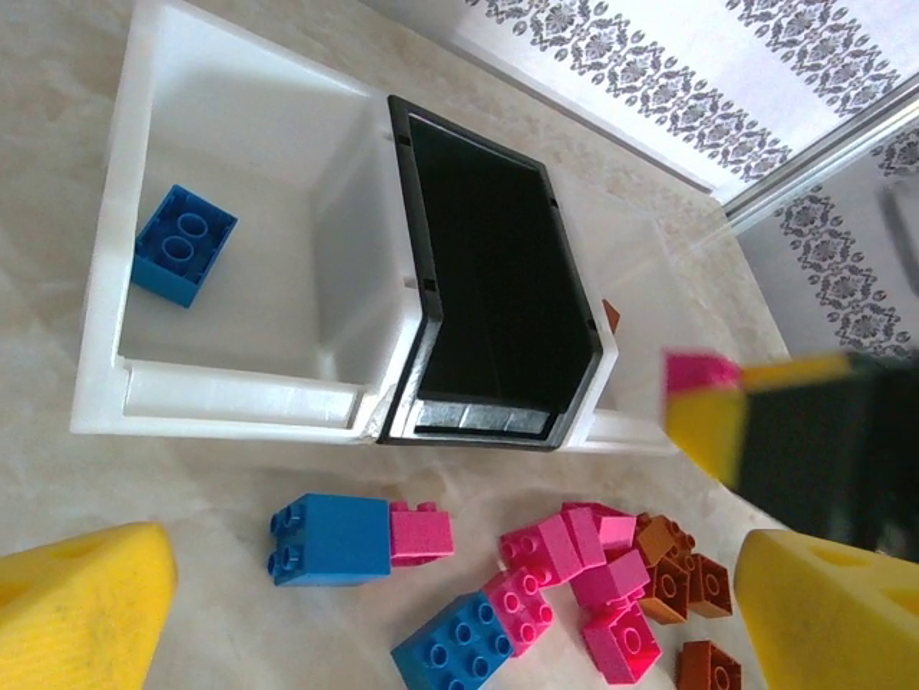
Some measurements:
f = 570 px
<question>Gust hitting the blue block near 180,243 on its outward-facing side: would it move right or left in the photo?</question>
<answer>right</answer>
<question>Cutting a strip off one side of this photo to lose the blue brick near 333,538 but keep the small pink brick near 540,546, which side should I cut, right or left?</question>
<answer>left</answer>
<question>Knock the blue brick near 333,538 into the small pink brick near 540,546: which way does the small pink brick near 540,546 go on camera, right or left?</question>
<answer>right</answer>
